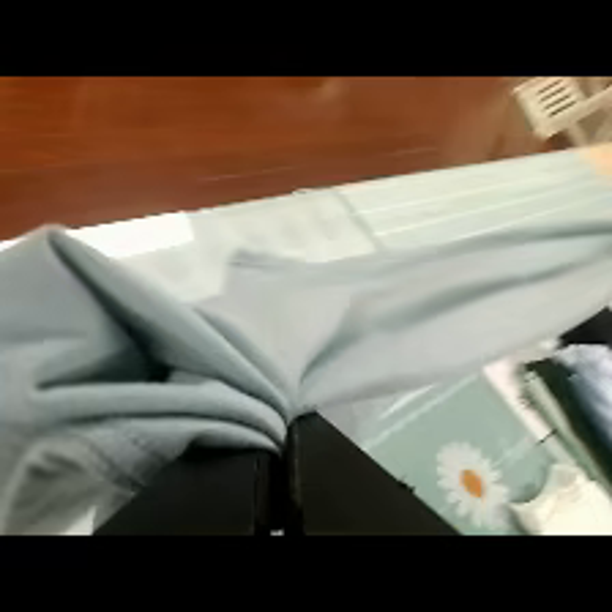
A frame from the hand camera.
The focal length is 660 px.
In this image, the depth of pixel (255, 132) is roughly 108.4 in.
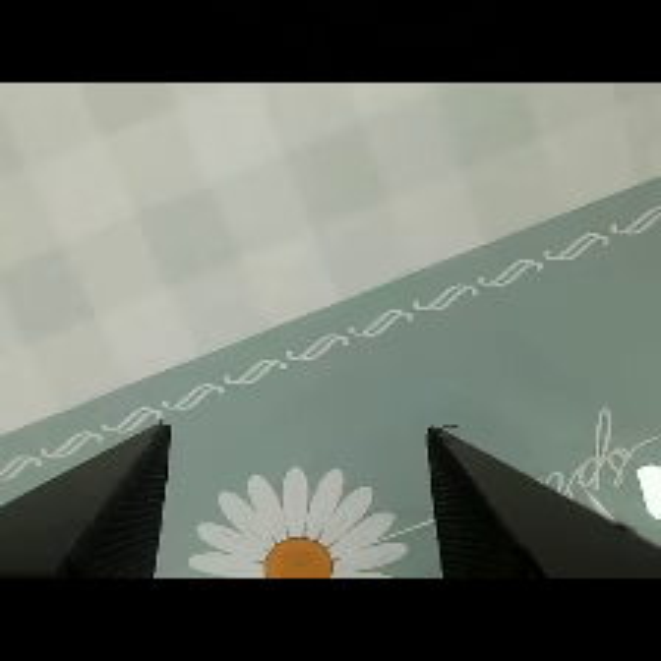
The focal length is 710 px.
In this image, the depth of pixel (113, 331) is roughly 14.1 in.
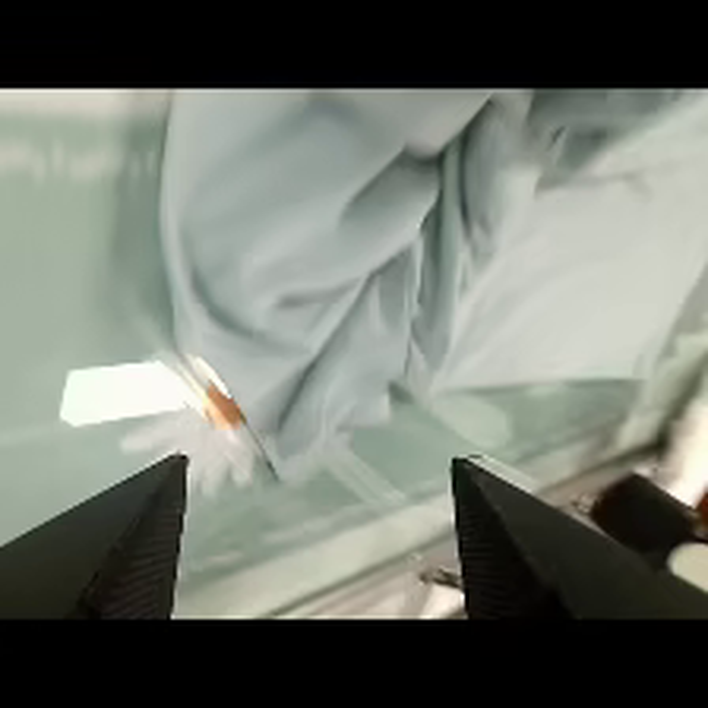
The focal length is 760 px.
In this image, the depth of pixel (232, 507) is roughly 15.6 in.
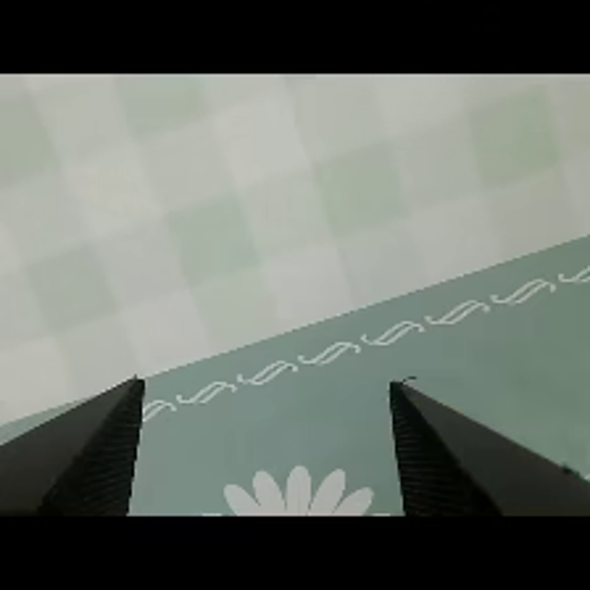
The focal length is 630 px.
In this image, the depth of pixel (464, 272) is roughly 12.7 in.
